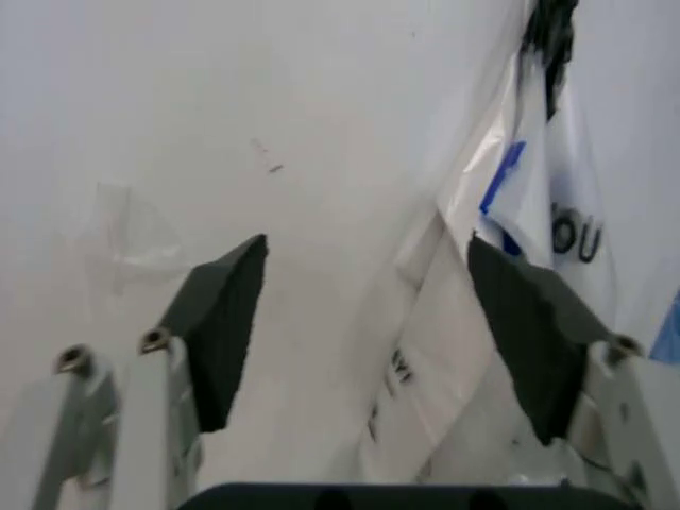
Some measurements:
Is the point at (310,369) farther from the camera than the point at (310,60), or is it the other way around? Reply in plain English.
I think the point at (310,369).
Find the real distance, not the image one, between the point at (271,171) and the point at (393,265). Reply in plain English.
Close to 15.6 cm.
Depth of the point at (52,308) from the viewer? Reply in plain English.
Roughly 27.6 cm from the viewpoint.
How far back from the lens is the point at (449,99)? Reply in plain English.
Estimated at 34.3 cm.
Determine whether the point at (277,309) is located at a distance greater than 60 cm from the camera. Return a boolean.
False
